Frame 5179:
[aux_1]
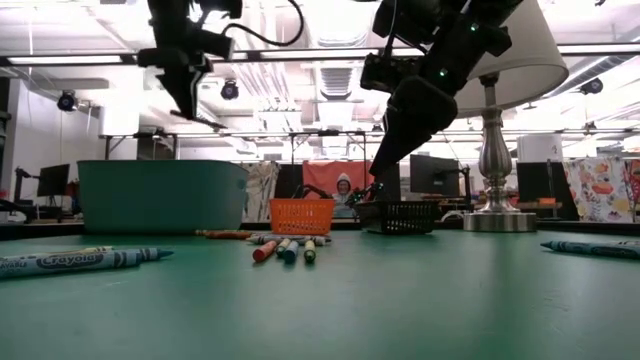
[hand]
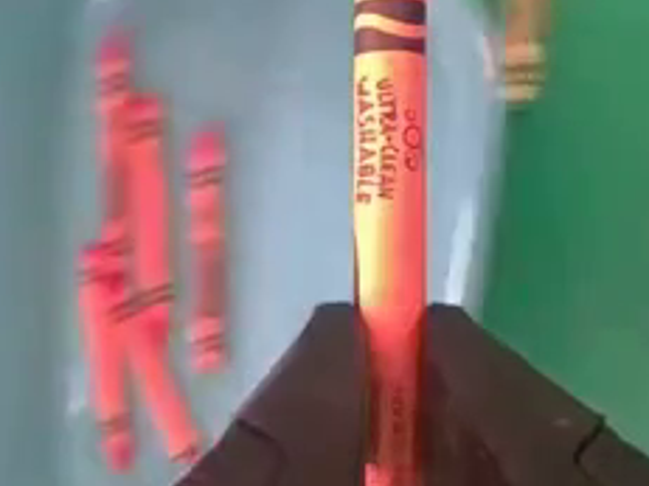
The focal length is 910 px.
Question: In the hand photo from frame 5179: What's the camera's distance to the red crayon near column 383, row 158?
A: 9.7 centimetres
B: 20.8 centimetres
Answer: A: 9.7 centimetres

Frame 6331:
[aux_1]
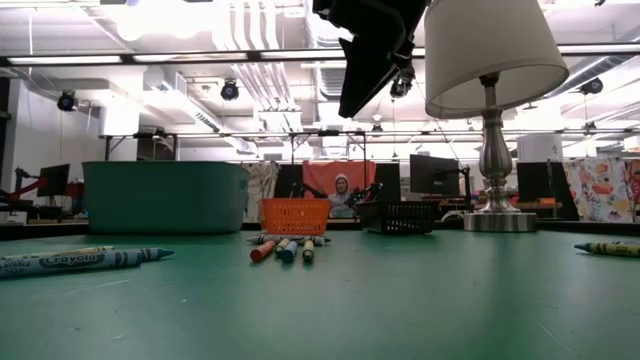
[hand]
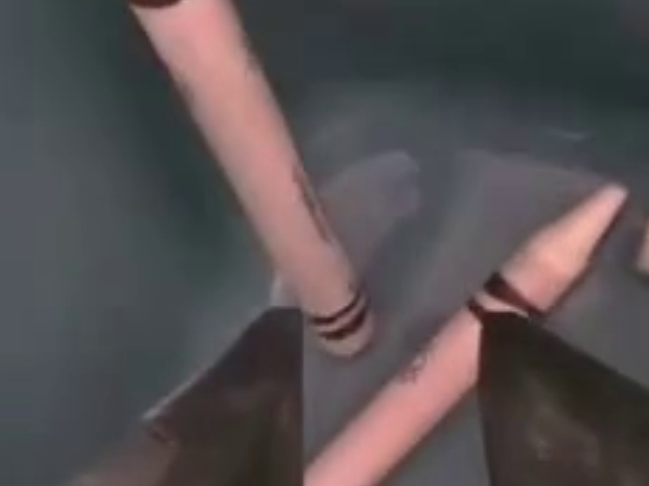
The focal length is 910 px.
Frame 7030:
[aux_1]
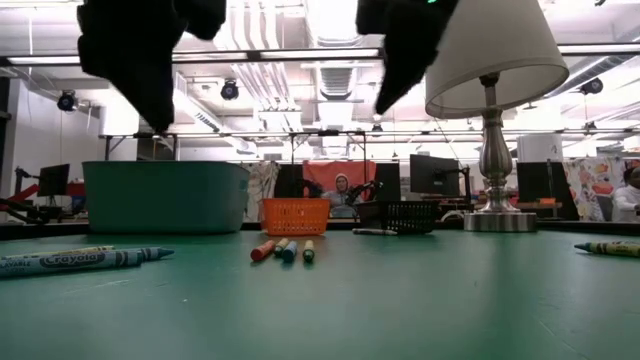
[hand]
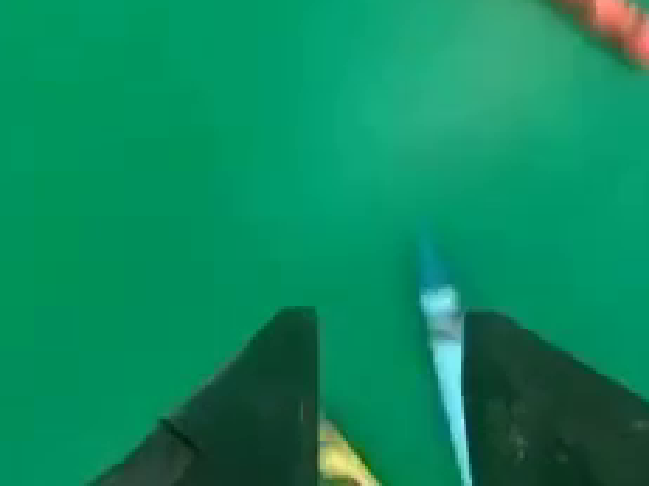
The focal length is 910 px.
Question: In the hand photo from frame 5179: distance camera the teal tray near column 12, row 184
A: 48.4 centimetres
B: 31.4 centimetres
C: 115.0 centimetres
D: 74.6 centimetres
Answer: B: 31.4 centimetres

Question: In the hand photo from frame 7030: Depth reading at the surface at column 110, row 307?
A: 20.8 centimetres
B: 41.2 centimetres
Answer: A: 20.8 centimetres

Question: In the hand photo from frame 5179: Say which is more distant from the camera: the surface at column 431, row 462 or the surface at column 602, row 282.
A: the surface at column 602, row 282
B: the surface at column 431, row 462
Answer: A: the surface at column 602, row 282

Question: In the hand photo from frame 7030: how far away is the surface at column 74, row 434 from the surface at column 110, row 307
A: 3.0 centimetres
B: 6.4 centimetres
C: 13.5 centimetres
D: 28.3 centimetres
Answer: A: 3.0 centimetres

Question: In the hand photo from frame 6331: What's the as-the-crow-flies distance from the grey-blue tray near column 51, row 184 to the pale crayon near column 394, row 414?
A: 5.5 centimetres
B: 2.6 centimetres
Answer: A: 5.5 centimetres

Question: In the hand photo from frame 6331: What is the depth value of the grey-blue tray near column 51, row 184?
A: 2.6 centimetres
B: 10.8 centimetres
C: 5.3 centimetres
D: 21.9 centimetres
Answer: B: 10.8 centimetres

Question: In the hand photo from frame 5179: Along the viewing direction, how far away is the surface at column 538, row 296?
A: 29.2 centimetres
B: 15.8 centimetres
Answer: A: 29.2 centimetres

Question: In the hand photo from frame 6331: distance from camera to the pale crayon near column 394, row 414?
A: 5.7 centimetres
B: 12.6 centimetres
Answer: B: 12.6 centimetres

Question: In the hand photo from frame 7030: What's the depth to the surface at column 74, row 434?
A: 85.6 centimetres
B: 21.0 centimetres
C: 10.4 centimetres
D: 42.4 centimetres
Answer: B: 21.0 centimetres

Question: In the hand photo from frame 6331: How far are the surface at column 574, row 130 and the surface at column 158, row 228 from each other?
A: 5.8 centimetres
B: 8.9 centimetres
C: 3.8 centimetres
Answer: A: 5.8 centimetres

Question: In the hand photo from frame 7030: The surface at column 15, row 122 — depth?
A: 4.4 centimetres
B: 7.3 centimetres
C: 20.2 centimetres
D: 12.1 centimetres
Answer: C: 20.2 centimetres

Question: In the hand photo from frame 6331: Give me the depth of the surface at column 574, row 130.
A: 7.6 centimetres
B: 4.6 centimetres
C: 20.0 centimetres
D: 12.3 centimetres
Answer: D: 12.3 centimetres

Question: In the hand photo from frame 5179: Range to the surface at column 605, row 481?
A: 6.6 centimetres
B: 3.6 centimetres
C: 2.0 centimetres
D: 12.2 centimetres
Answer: A: 6.6 centimetres

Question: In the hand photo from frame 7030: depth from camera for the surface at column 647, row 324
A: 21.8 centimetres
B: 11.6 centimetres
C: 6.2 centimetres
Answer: A: 21.8 centimetres

